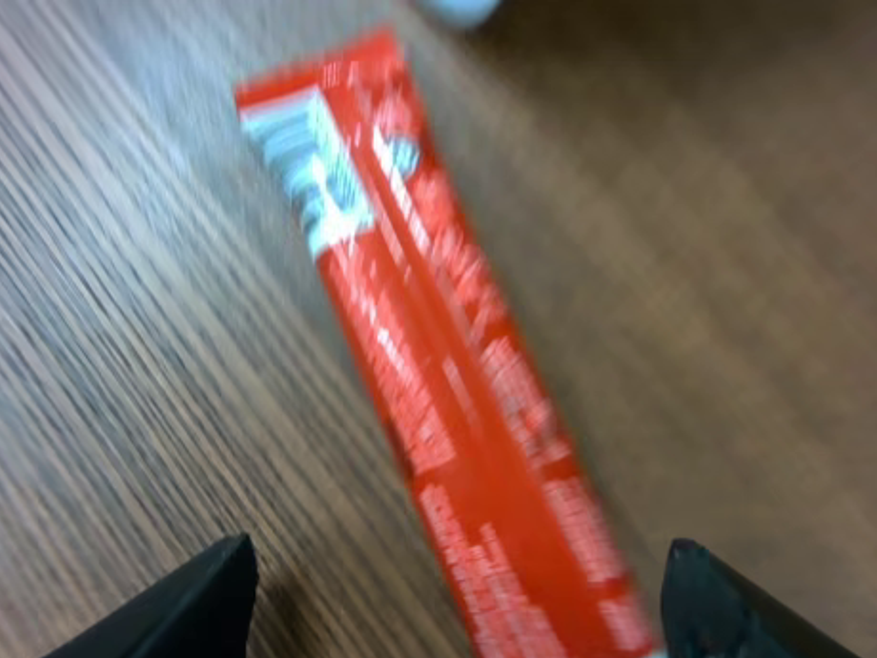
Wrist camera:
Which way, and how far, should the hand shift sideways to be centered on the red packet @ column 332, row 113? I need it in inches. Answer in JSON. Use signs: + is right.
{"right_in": -1.0}

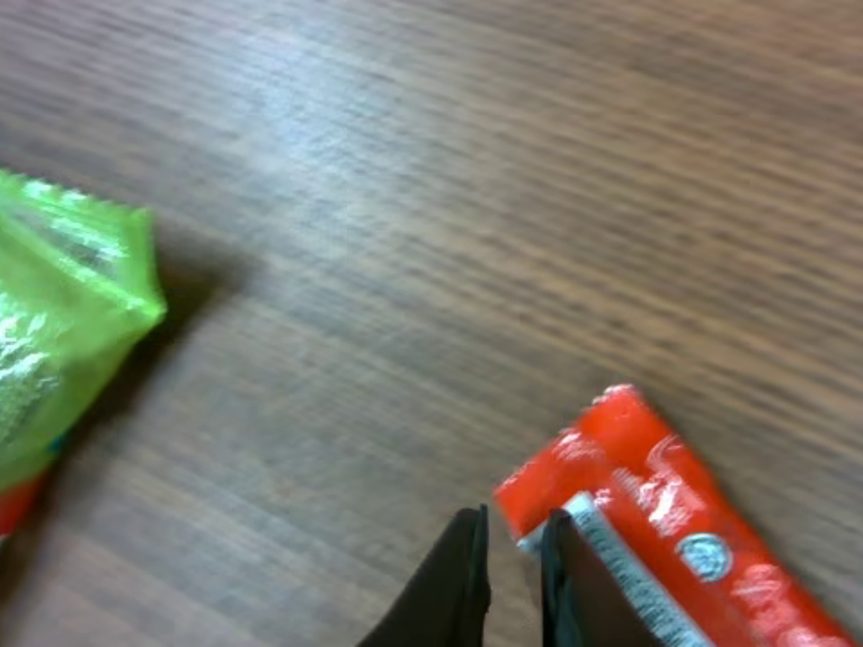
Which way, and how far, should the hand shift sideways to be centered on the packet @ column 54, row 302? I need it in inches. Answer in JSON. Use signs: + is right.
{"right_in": -3.6}

